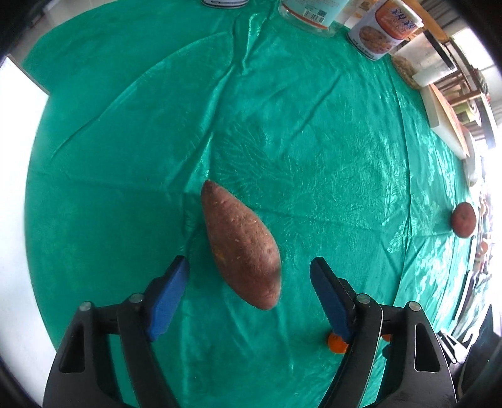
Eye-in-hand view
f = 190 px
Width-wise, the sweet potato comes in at 35 millimeters.
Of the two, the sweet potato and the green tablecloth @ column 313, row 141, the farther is the green tablecloth.
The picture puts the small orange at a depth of 131 millimeters.
